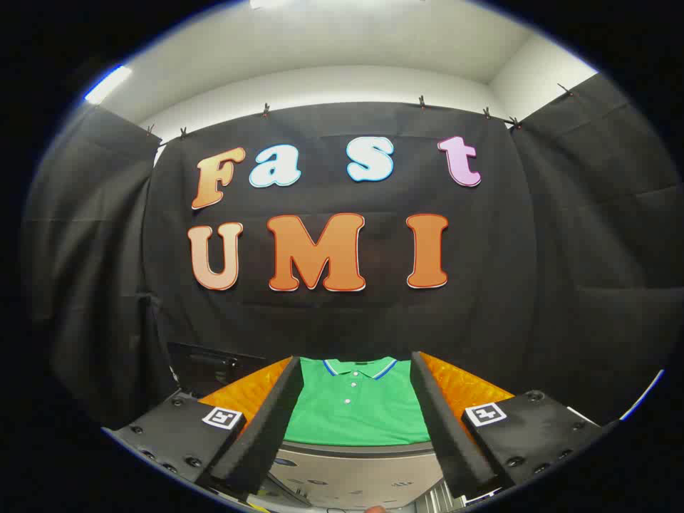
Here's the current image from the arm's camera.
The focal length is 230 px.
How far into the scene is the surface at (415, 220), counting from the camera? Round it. 0.83 meters
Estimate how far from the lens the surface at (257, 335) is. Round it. 0.88 meters
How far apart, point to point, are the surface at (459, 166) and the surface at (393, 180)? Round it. 0.32 meters
